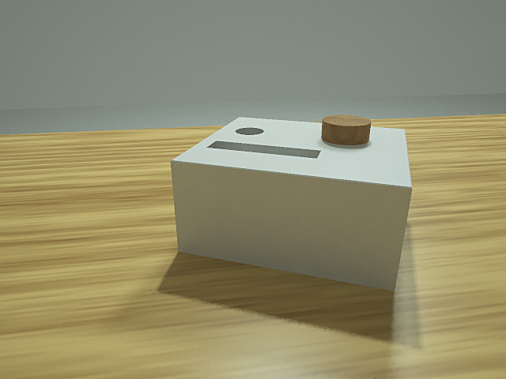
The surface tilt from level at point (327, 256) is 90°.
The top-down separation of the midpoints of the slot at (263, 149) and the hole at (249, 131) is 1.4 in.
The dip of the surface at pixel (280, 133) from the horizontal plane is 0°.
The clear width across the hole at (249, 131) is 0.7 in.
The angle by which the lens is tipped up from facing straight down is 67°.
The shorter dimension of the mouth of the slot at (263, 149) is 0.5 in.
